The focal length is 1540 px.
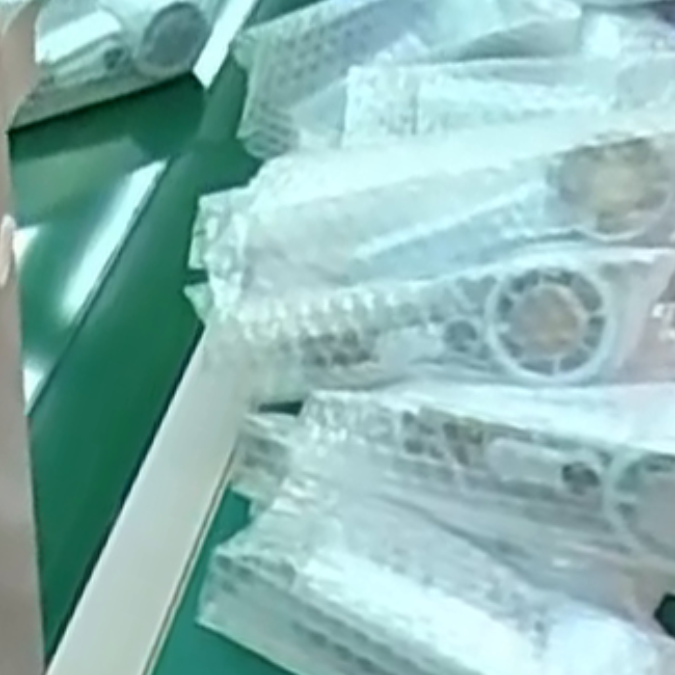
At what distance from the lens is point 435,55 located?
83.2 cm

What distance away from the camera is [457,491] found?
65.4cm

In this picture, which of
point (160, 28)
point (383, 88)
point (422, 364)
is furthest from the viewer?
point (160, 28)

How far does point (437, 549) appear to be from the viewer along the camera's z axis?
0.65m

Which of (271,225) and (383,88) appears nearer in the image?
(271,225)

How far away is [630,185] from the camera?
0.69 metres

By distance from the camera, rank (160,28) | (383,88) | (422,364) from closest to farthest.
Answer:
(422,364) < (383,88) < (160,28)

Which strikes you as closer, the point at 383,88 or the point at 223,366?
the point at 223,366

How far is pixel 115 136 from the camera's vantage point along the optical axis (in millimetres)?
987

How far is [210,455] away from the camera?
708 millimetres

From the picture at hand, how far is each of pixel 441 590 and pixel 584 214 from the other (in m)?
0.18

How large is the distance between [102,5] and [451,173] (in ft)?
1.13

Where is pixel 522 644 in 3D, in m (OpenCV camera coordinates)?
(0.071, 0.119, 0.616)

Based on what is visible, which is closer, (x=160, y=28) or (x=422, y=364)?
(x=422, y=364)

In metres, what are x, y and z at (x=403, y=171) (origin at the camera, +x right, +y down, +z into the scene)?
(0.030, -0.077, 0.719)

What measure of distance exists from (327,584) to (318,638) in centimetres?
2.2

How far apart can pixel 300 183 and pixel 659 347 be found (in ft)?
0.59

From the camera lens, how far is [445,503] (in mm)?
654

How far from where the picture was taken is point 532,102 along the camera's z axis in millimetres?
803

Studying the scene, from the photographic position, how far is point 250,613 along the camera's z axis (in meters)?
0.64

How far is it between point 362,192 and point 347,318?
6.4 cm

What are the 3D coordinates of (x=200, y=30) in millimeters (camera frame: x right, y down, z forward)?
(-88, -199, 990)

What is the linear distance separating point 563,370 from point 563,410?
22 millimetres
